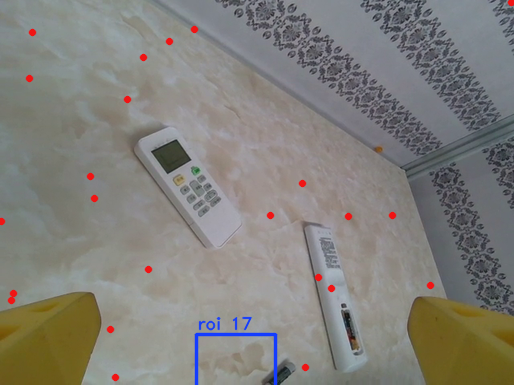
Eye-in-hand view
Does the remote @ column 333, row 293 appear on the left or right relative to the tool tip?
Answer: right
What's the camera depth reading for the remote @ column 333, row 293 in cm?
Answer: 39.8
